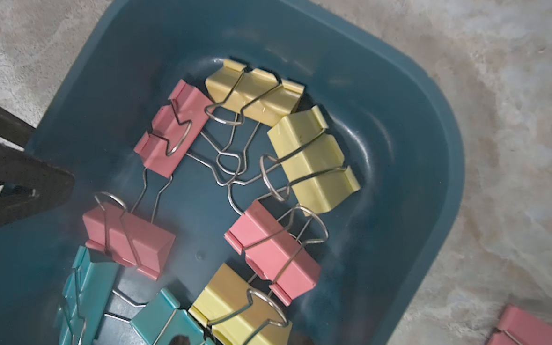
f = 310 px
What's the depth of the point at <529, 115> in this frame? A rough figure will do.
=> 0.19 m
Depth order question: does the point at <15, 40> come after the point at <353, 260> going away from the camera?
=> Yep
How far are the point at <88, 280> and the point at <353, 260> from each other? A rough figure will do.
=> 0.15 m
Is the point at <484, 333> more than 0.08 m from where the picture was taken?
=> Yep
